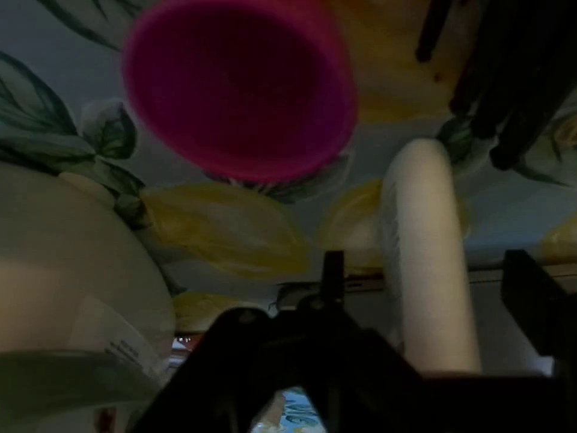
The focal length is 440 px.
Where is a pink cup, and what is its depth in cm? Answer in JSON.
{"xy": [238, 76], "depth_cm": 12.8}
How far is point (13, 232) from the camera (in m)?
0.168
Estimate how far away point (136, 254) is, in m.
0.216
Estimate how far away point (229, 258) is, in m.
0.242
